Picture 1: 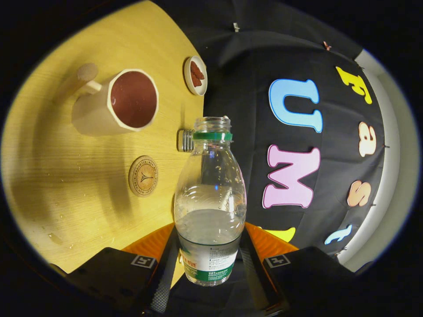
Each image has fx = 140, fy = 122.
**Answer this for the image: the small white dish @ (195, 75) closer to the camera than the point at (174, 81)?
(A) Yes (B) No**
(B)

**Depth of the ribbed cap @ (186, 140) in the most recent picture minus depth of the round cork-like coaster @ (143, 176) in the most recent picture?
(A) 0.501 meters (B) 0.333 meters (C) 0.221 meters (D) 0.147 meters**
(D)

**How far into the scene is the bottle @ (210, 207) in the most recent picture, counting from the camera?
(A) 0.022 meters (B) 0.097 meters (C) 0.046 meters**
(B)

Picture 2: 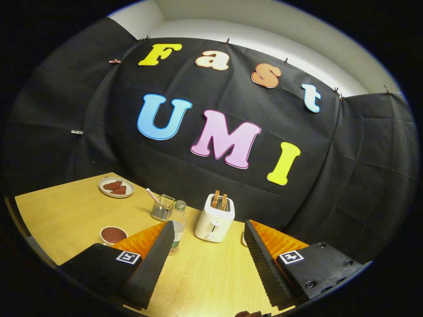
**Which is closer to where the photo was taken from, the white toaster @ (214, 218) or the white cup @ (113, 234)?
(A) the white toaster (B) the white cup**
(B)

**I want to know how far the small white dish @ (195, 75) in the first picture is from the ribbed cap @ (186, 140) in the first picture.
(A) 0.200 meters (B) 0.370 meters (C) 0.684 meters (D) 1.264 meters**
(B)

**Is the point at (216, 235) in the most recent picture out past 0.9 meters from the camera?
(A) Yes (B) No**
(B)

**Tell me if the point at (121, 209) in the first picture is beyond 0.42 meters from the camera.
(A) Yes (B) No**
(B)

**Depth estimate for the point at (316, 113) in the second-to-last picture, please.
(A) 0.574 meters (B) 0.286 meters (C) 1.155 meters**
(A)

